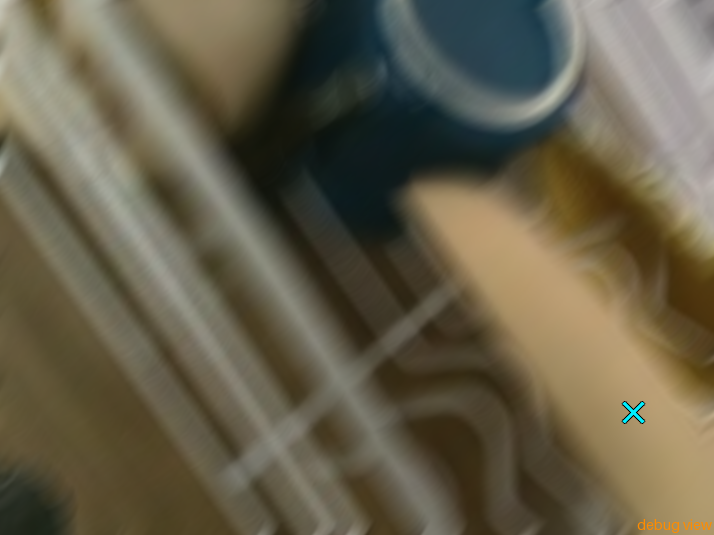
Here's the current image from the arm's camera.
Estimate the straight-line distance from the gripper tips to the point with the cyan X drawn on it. About 90 mm.
